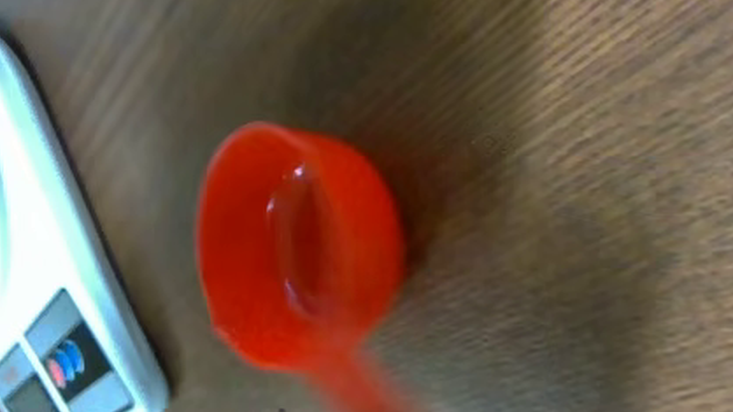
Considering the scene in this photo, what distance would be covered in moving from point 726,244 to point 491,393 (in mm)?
66

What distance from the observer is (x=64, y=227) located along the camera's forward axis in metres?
0.24

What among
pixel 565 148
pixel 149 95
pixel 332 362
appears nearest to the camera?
pixel 565 148

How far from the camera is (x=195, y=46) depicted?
0.20m

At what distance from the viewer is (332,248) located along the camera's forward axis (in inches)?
5.81

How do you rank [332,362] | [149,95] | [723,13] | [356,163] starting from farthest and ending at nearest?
1. [149,95]
2. [332,362]
3. [356,163]
4. [723,13]

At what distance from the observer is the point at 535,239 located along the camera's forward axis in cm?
12.4

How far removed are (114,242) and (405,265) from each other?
0.16 metres

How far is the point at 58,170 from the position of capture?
0.25 m

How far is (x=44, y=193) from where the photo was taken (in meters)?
0.24

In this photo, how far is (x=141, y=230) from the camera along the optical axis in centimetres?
23.7

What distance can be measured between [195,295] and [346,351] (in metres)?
0.08

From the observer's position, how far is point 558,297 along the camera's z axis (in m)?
0.12

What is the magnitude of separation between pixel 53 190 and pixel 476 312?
0.19m

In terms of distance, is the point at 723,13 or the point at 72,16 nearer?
the point at 723,13

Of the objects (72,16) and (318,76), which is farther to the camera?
(72,16)

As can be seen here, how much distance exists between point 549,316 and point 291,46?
0.10 meters

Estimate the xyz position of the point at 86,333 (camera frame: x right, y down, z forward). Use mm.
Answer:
(-113, 53, 240)

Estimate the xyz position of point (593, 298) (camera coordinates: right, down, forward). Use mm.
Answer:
(49, 20, 117)

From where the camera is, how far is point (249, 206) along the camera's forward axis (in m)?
0.15

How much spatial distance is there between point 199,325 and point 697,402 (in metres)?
0.17

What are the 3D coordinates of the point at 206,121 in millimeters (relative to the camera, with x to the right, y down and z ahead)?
(-52, -27, 197)

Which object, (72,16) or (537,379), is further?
(72,16)
